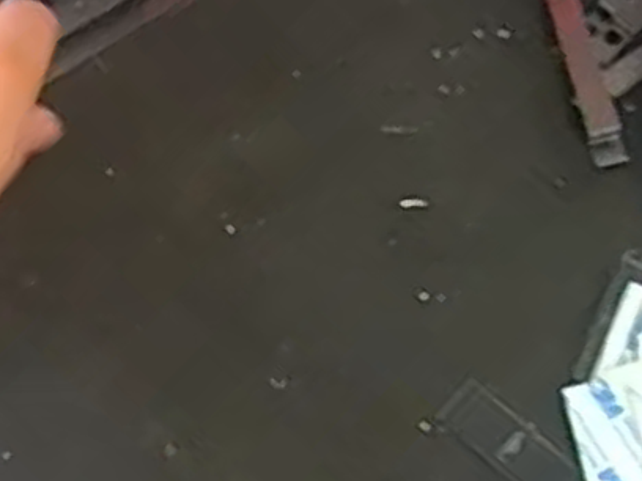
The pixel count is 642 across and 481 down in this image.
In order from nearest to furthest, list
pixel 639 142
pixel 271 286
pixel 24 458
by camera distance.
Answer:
pixel 24 458 < pixel 271 286 < pixel 639 142

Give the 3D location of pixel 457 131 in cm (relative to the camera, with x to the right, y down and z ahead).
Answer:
(5.3, -4.2, 41.9)

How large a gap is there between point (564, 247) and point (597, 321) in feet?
0.101

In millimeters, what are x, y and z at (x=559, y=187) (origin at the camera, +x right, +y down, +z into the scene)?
(90, -20, 411)

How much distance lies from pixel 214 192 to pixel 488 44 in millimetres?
131

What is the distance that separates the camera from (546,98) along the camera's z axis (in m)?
0.428

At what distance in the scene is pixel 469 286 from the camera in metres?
0.386

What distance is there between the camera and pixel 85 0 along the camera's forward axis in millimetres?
405

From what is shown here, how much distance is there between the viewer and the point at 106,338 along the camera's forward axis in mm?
361

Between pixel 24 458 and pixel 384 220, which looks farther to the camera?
pixel 384 220

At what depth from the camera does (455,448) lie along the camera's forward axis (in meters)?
0.359

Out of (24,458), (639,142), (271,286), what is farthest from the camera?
(639,142)

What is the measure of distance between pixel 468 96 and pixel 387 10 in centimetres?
5.2

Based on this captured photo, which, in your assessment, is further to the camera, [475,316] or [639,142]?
[639,142]

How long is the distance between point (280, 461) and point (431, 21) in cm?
19.7

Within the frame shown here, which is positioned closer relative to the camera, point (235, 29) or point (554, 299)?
point (554, 299)

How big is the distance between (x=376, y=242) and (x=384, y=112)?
59 mm

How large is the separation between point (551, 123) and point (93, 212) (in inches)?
7.11

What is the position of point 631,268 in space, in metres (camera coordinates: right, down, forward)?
(0.112, 0.010, 0.392)

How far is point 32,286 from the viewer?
1.194 feet

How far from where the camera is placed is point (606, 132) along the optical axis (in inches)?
16.49

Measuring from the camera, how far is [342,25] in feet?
1.434

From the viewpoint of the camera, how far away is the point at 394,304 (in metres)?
0.381
